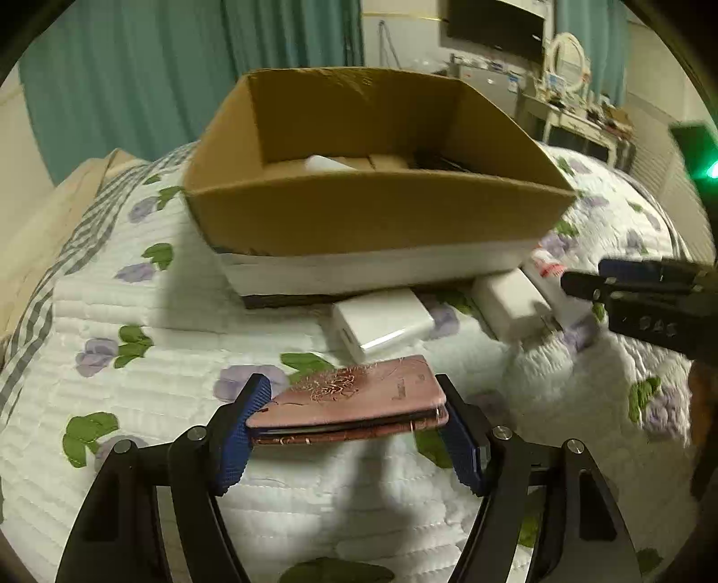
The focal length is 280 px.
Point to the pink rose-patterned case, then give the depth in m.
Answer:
(355, 399), 0.091 m

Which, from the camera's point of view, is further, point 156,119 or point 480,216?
point 156,119

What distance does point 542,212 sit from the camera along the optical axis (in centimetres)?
12.5

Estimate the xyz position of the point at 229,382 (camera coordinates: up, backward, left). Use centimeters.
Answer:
(-4.3, -14.4, 6.9)

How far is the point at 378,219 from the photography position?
0.118 meters

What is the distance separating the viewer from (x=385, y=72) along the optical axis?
0.188 meters

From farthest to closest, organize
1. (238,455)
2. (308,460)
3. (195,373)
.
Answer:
1. (195,373)
2. (308,460)
3. (238,455)

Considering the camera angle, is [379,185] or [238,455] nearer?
[238,455]

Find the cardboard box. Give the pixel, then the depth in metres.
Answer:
(373,220), 0.118 metres

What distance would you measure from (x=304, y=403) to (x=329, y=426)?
0.017 meters

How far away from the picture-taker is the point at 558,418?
0.430 ft

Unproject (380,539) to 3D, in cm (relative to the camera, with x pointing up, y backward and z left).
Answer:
(-11.5, -10.0, -1.6)

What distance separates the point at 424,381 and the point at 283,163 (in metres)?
0.264

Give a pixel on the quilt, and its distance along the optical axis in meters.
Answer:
(135, 404), 0.117 meters

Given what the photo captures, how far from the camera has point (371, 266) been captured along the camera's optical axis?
0.147 m

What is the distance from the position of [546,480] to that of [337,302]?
0.142 metres

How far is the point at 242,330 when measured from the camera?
17.1 centimetres

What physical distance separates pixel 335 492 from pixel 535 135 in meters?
2.216

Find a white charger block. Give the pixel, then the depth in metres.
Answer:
(382, 323), 0.161 metres

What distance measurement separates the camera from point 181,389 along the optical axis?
0.440 feet

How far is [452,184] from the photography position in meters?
0.105
